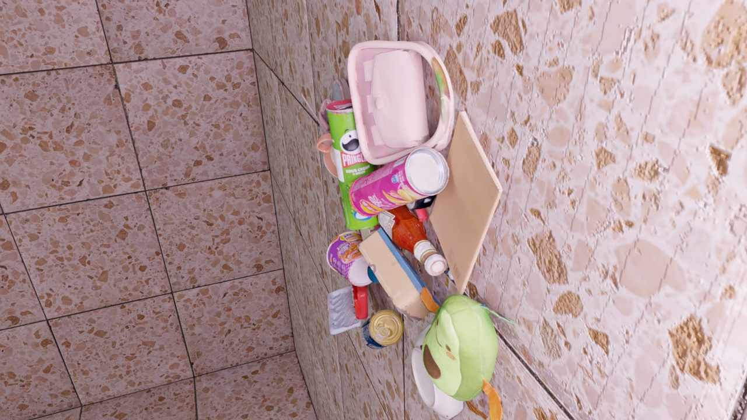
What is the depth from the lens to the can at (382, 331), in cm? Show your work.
Edge pixels: (361, 328), (403, 328)
Actual span parallel to the image plane ≈ 9.4 cm
Span in the image = 403 - 361 = 42 px
Focal length ≈ 540 px
Depth = focal length · actual span / span in the image = 540 · 9.4 / 42 = 120.9 cm
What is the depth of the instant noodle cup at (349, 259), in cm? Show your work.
Edge pixels: (345, 231), (358, 286)
Actual span parallel to the image plane ≈ 13.1 cm
Span in the image = √((358 - 345)² + (286 - 231)²) = 57 px
Depth = focal length · actual span / span in the image = 540 · 13.1 / 57 = 124.1 cm
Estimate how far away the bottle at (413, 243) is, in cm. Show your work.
Edge pixels: (387, 210), (441, 274)
Actual span parallel to the image plane ≈ 14.1 cm
Span in the image = √((441 - 387)² + (274 - 210)²) = 84 px
Depth = focal length · actual span / span in the image = 540 · 14.1 / 84 = 90.6 cm
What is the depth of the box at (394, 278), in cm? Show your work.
Edge pixels: (368, 236), (424, 317)
Actual span parallel to the image plane ≈ 17.3 cm
Span in the image = √((424 - 368)² + (317 - 236)²) = 98 px
Depth = focal length · actual span / span in the image = 540 · 17.3 / 98 = 95.3 cm
